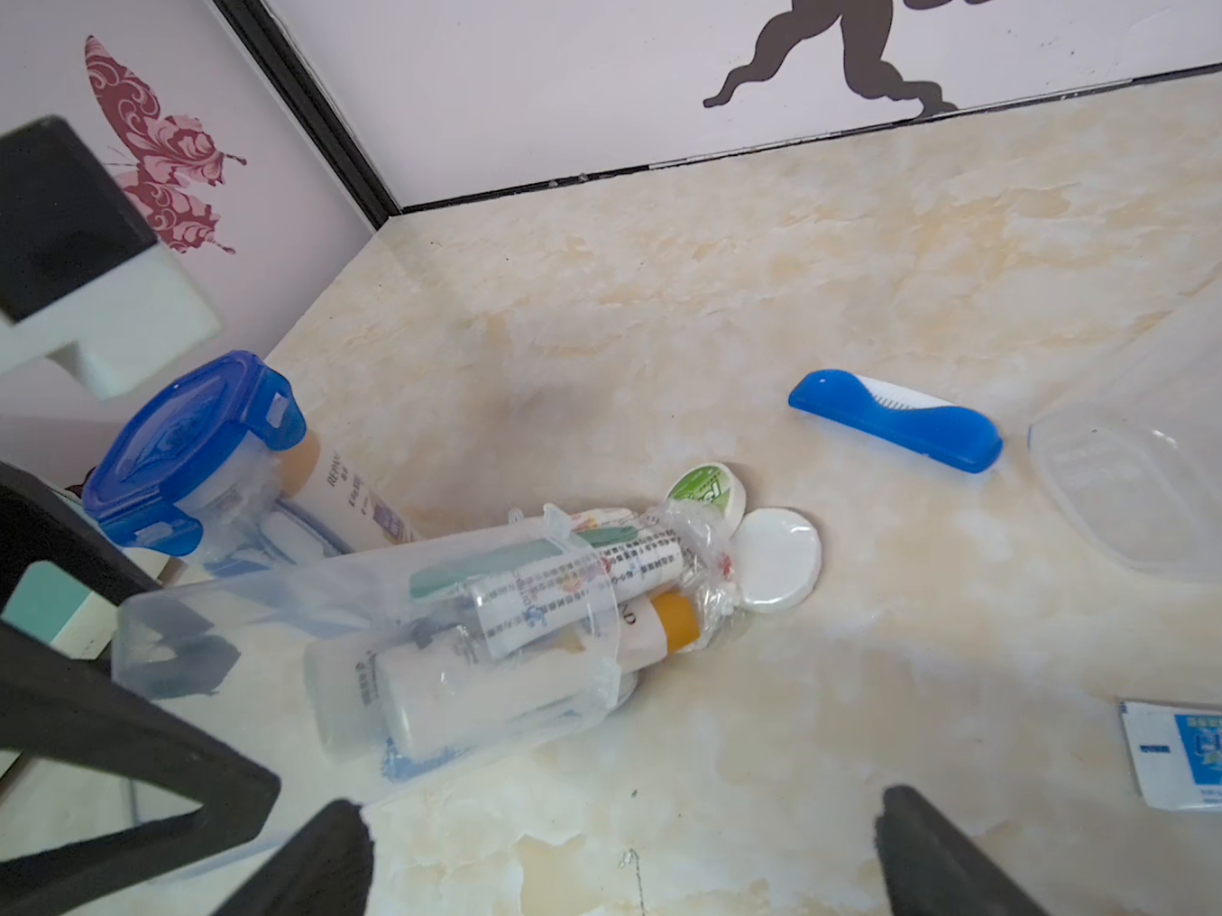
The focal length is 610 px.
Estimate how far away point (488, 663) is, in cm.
19.5
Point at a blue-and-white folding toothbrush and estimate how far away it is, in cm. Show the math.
Location: (893, 412)
Edges: (803, 379), (999, 452)
Size in the image = √((999 − 803)² + (452 − 379)²) = 209 px
True size ≈ 9.6 cm
Distance = focal length × true size ÷ size in the image = 610 × 9.6 ÷ 209 = 28.0 cm
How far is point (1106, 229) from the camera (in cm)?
31.4
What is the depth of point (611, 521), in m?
0.276
